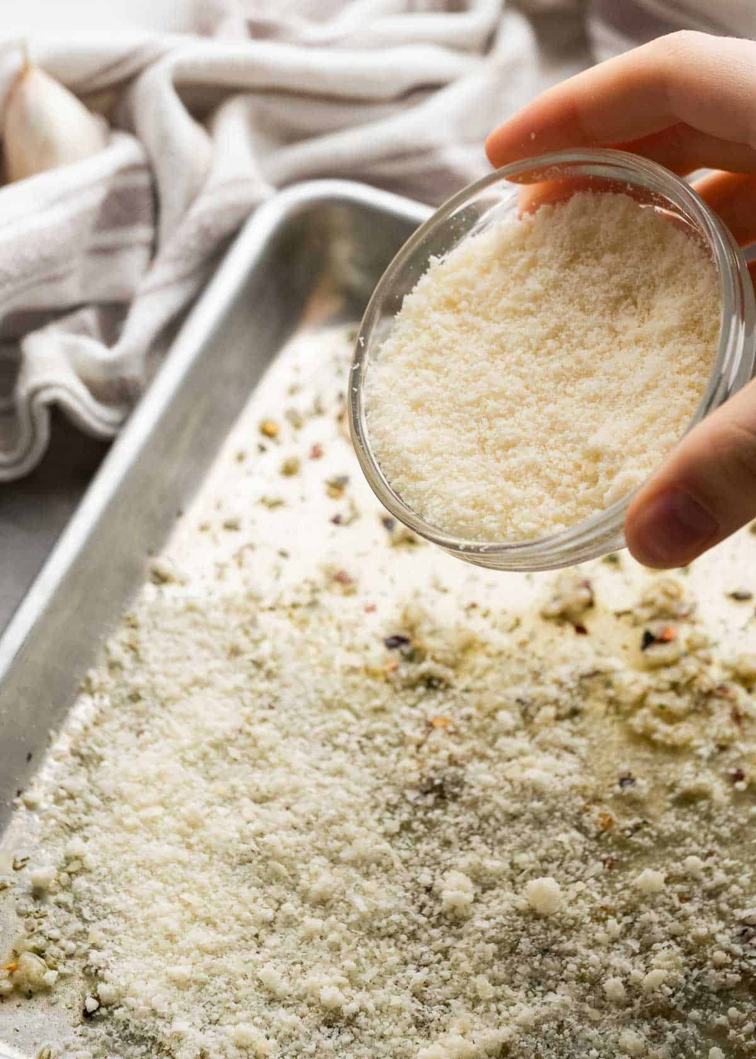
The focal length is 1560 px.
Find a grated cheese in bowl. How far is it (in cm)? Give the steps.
Location: (542, 367)
Edge pixels: (402, 497), (688, 236)
Size in pixels = √((688 − 402)² + (497 − 236)²) = 387 px
Actual size ≈ 6.6 cm
Depth = focal length × actual size / size in pixels = 1560 × 6.6 / 387 = 26.6 cm
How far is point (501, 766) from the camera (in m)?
0.304
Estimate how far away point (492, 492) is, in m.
0.260
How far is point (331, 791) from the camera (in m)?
0.303
